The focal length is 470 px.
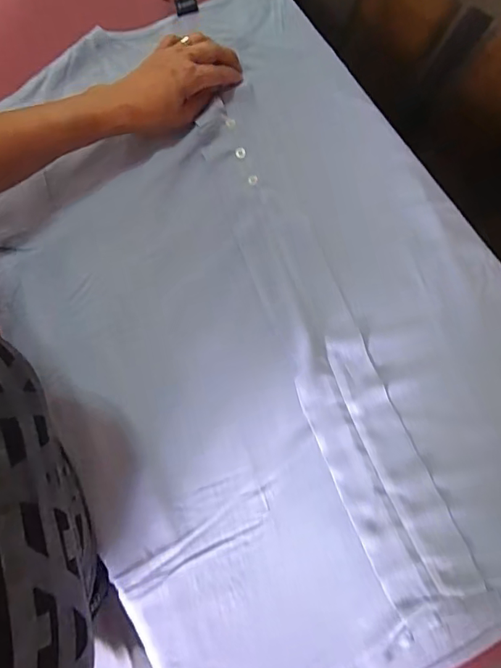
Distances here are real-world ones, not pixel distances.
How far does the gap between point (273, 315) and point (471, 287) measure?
7.99 inches

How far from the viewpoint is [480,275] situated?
472 mm

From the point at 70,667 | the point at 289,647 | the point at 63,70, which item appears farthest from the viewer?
the point at 63,70

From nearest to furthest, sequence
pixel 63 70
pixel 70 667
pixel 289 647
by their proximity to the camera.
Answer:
1. pixel 70 667
2. pixel 289 647
3. pixel 63 70

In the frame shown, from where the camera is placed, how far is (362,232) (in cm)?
47.4

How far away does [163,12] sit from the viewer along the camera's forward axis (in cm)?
48.7

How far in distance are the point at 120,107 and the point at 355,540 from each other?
44.6 cm

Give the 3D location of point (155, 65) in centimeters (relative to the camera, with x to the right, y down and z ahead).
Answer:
(-9.4, -26.9, 42.1)

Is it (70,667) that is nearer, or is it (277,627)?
(70,667)

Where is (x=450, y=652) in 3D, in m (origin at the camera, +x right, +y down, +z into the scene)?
(0.163, 0.253, 0.426)

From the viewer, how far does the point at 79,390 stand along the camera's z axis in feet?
1.43

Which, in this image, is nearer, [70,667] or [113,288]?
[70,667]

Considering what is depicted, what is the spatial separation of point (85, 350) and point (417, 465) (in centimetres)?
32.3

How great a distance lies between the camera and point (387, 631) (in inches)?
16.70

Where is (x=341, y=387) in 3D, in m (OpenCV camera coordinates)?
(0.083, 0.042, 0.448)

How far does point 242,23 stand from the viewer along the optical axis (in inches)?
19.42

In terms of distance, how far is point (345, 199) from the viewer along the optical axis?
1.567 ft

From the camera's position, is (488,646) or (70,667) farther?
(488,646)

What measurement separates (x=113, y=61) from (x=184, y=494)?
18.05 inches

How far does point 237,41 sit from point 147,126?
168 millimetres

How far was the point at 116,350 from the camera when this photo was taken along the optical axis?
44.2 cm

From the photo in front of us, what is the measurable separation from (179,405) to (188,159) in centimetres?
24.9

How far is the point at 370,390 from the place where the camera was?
0.45m
